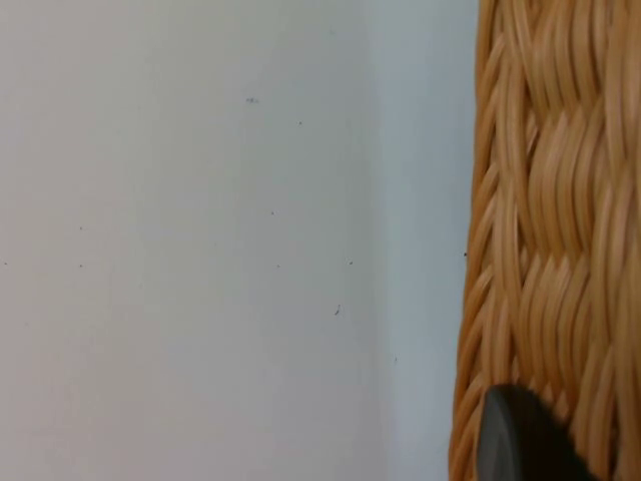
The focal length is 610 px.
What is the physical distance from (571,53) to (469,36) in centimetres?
30.7

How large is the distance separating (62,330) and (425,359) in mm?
193

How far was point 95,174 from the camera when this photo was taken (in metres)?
0.26

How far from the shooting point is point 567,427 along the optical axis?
9.4 cm

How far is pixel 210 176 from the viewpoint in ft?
0.95

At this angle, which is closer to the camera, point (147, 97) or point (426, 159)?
point (147, 97)

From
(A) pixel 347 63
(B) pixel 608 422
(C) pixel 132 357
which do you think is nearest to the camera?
(B) pixel 608 422

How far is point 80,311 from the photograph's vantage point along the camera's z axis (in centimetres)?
25.7

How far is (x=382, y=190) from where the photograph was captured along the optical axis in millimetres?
341

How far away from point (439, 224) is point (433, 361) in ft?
0.26

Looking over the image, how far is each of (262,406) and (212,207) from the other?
98mm

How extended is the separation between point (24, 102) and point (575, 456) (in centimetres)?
24.3

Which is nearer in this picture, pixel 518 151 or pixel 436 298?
pixel 518 151

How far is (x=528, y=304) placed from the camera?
3.92 inches

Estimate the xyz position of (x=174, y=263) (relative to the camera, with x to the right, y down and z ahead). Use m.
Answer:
(-0.068, 0.005, 0.278)

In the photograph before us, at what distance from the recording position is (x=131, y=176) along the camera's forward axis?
27.1 centimetres

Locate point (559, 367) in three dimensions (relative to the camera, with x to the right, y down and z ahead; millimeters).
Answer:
(37, 18, 97)

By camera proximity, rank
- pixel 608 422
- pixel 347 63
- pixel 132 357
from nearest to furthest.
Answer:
pixel 608 422, pixel 132 357, pixel 347 63

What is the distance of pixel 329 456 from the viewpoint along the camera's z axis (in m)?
0.32

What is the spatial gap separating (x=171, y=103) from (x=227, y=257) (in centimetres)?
7.5

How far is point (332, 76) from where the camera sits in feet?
1.07

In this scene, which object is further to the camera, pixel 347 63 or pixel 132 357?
pixel 347 63

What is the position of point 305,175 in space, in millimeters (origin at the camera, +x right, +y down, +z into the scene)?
(-9, -39, 316)
